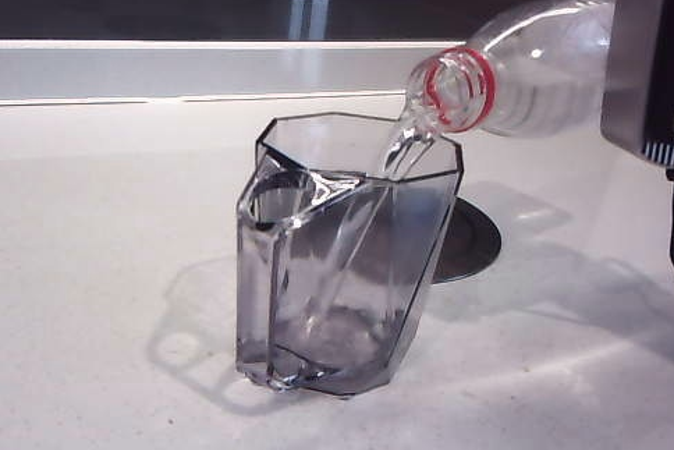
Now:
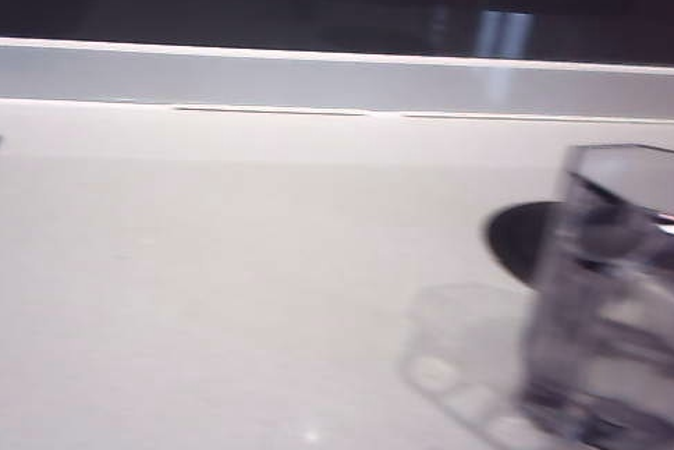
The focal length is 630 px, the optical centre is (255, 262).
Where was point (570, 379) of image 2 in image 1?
[270, 334]
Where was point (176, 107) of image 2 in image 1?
out of view
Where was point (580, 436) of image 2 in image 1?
[299, 384]
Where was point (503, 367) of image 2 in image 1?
hidden
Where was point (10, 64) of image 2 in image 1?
out of view
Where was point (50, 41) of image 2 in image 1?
out of view
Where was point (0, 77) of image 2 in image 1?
out of view
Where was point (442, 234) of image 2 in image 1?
[207, 213]
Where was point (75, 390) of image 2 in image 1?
out of view
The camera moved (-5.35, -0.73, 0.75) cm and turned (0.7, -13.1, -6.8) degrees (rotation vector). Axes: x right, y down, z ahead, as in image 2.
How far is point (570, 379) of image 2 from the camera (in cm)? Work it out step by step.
In image 1: (270, 334)
Lens distortion: small
Corrected for the turn = (270, 334) rotated by (-0.7, 13.1, 6.8) degrees = (408, 354)
Shift in x = 408 - 570 = -162 px
Pixels from centre = 408 - 255 = 153 px
Depth = (focal length · move right - pixels from centre · move ahead) / shift = (630 · (-5.35) - 153 · 0.75) / (-162) = (-3370.5 - 114.75) / (-162) = -3485.25 / (-162) = 21.5 cm
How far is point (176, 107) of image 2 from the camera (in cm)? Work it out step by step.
In image 1: out of view, so can't triangulate
Depth ≈ 62.8 cm
